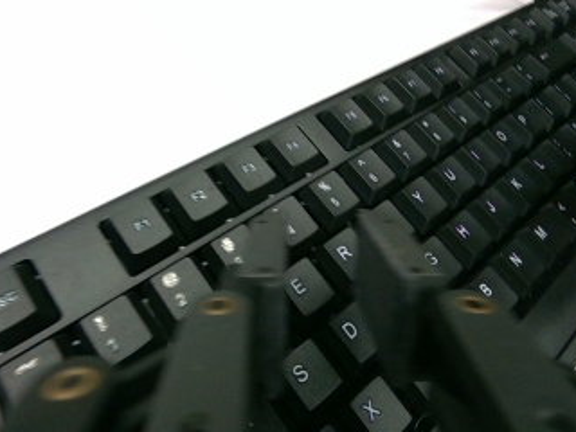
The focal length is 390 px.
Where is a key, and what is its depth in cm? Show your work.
Pixel: (114, 328)
Endpoints: (102, 308), (131, 354)
Apparent span = √((131 - 102)² + (354 - 308)²) = 54 px
True span ≈ 1.4 cm
Distance = focal length · true span / apparent span = 390 · 1.4 / 54 = 10.1 cm
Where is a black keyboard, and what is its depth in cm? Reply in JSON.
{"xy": [485, 143], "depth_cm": 15.9}
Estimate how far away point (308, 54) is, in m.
0.196
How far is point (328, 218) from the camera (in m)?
0.127
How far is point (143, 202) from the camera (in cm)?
11.4
